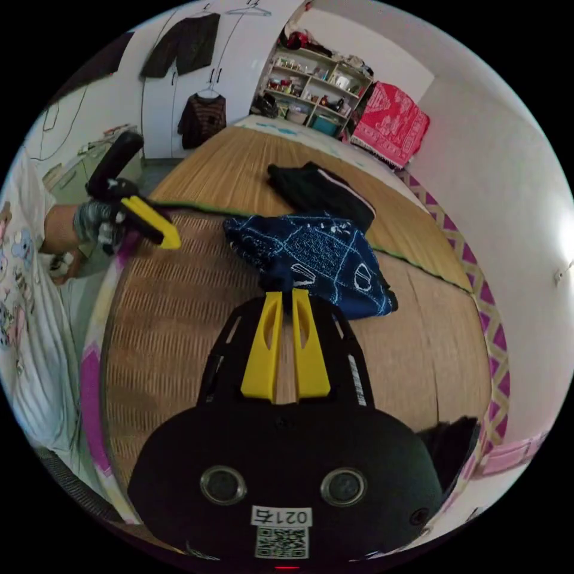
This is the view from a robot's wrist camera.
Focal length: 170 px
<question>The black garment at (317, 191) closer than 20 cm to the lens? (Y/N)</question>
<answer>N.</answer>
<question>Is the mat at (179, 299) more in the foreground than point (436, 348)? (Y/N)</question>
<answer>Y.</answer>
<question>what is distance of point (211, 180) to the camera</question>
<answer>39.3 cm.</answer>
